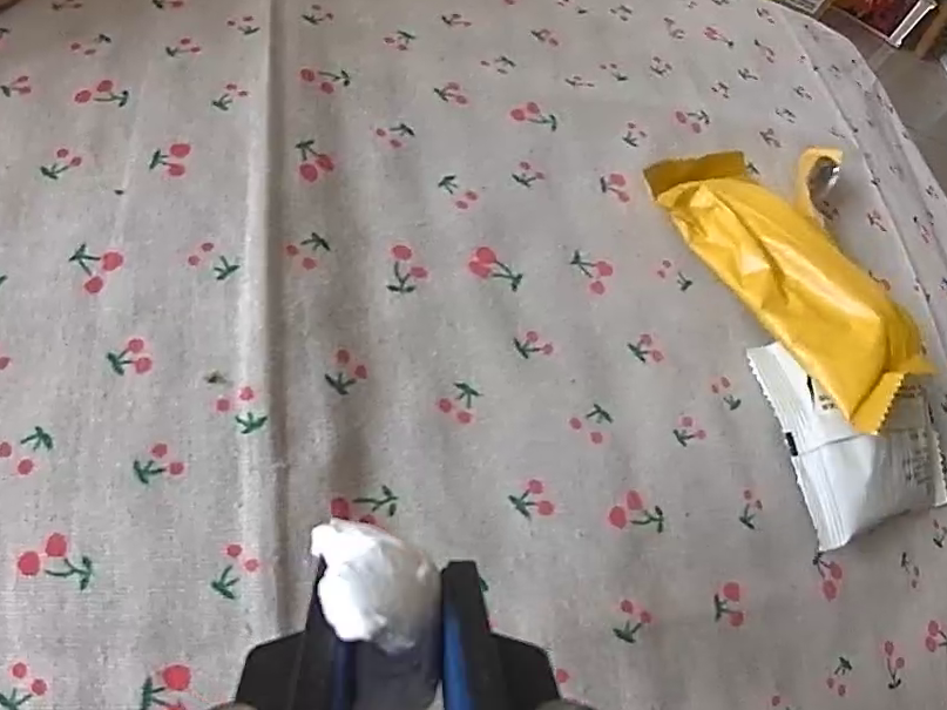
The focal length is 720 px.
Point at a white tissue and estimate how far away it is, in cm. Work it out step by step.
Pixel: (376, 585)
Edge pixels: (318, 586), (439, 586)
Apparent size = 439 - 318 = 121 px
True size ≈ 1.9 cm
Depth = focal length * true size / apparent size = 720 * 1.9 / 121 = 11.3 cm
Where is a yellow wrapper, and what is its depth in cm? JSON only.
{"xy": [773, 250], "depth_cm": 22.3}
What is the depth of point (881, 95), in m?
0.367
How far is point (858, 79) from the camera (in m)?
0.358
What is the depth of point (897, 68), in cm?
110.6
